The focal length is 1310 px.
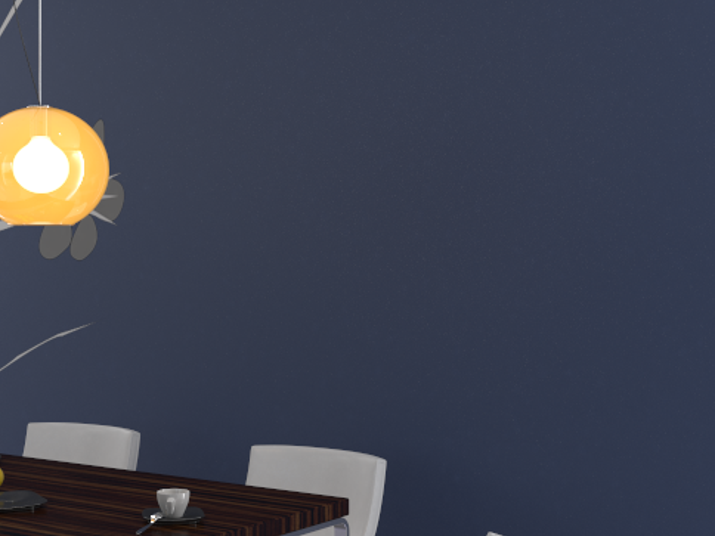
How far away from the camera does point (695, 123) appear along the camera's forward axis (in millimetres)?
4044

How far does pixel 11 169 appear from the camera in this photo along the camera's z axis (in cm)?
323

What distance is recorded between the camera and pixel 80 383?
541 centimetres

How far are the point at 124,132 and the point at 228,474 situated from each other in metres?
1.44

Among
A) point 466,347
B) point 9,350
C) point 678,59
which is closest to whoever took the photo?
point 678,59

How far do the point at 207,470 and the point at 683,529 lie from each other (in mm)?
1854

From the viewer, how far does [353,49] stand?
4682 mm

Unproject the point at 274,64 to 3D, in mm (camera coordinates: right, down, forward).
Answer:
(-312, -757, 4870)

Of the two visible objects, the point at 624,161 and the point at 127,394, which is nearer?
the point at 624,161

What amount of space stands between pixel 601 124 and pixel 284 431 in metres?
1.62

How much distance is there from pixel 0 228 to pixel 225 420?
1.46 m

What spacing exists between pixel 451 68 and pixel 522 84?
270mm

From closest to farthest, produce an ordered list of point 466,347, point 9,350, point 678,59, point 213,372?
point 678,59 → point 466,347 → point 213,372 → point 9,350

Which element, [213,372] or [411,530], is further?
[213,372]

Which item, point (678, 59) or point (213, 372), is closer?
point (678, 59)

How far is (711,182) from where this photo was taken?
402 centimetres

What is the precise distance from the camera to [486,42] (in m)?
4.41

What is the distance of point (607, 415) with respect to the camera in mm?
4195

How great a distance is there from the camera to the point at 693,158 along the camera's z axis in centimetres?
405

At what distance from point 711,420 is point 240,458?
180cm

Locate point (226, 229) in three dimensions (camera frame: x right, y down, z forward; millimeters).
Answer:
(-501, -147, 4993)

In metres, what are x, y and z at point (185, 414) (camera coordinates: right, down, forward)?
(-0.68, 0.58, 5.11)

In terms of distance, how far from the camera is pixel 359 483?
13.7ft
